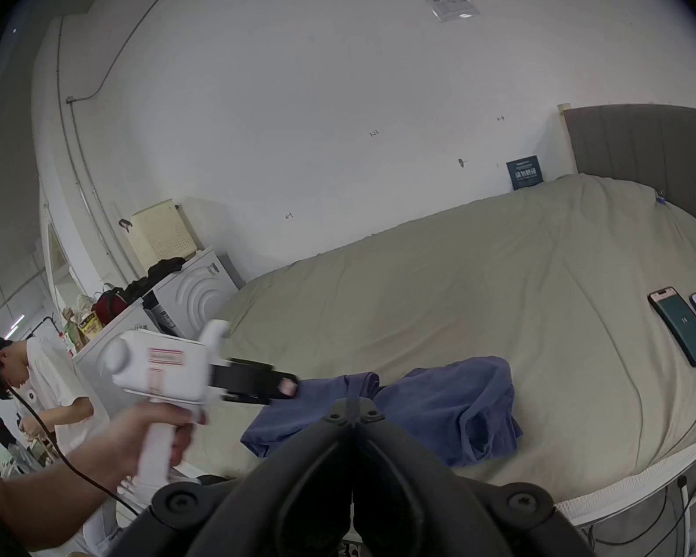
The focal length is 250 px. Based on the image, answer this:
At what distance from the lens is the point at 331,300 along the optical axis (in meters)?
0.755

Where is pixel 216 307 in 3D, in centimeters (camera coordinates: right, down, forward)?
(-84.6, 17.8, 144.8)

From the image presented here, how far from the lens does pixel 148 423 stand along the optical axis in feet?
0.588

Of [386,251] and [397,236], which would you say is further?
[397,236]

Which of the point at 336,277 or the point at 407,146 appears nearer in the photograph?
the point at 336,277

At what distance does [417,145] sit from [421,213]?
34.4 centimetres

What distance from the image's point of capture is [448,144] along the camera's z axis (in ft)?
3.367

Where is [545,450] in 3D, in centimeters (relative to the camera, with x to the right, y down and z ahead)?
(21.8, 18.5, 16.9)

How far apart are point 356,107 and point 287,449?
1.333 metres

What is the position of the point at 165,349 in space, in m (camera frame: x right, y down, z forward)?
(-0.193, 0.071, 0.210)

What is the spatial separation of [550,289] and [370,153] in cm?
104.8

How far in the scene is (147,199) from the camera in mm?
1696

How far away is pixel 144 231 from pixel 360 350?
1.647 metres

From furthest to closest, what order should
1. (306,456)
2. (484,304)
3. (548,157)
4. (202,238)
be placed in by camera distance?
(202,238) → (548,157) → (484,304) → (306,456)

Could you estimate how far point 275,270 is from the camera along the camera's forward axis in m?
1.500

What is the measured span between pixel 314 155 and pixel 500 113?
3.167 feet

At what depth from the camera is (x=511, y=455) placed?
18.9 centimetres

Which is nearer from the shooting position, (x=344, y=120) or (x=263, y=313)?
(x=263, y=313)

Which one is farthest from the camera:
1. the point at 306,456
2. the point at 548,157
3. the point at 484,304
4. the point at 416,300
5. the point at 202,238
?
the point at 202,238

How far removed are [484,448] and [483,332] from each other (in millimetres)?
222

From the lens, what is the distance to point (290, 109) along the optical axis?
1.121 meters

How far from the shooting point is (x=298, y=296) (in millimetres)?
907

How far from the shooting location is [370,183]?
1223 millimetres
